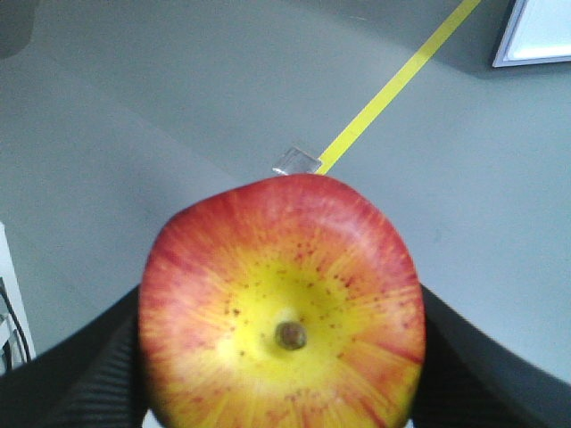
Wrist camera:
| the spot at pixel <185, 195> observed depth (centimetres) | 136.5 |
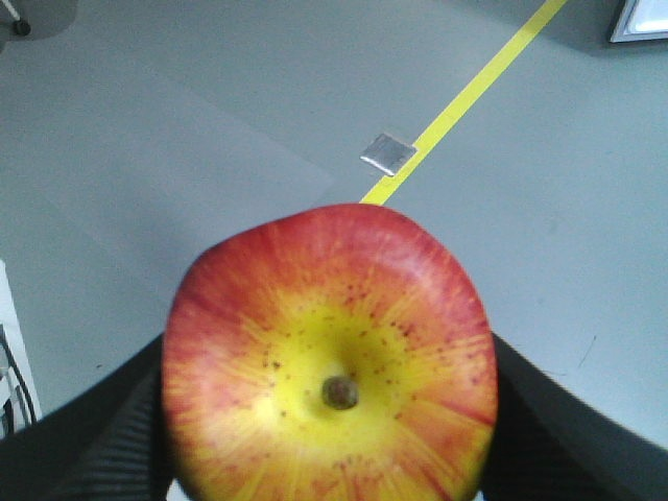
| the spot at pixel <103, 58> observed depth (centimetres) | 182.5 |
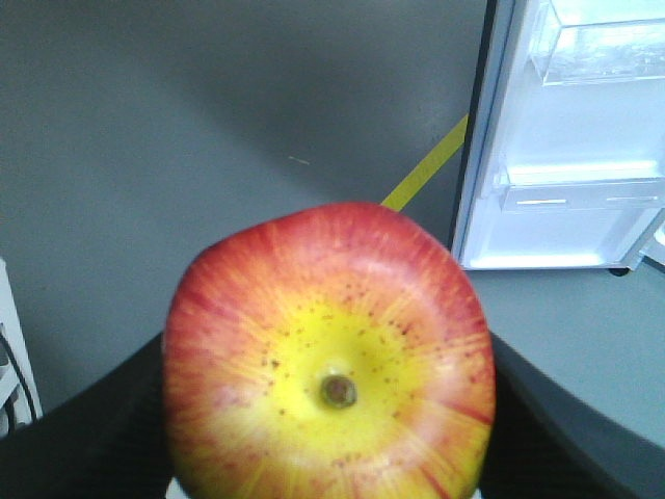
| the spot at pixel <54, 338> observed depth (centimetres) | 127.9 |
